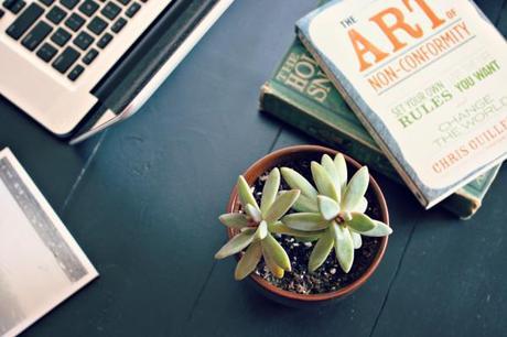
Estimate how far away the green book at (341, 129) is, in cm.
68.3
